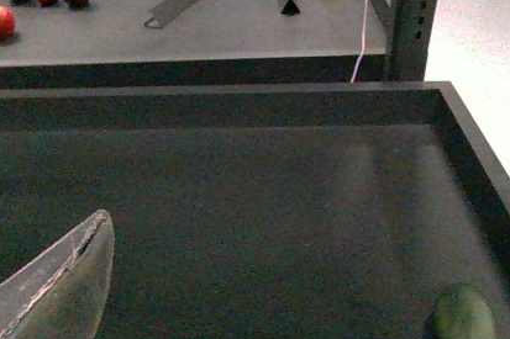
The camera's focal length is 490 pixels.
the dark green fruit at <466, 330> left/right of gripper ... Right
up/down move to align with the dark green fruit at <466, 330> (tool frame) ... 13.0 inches down
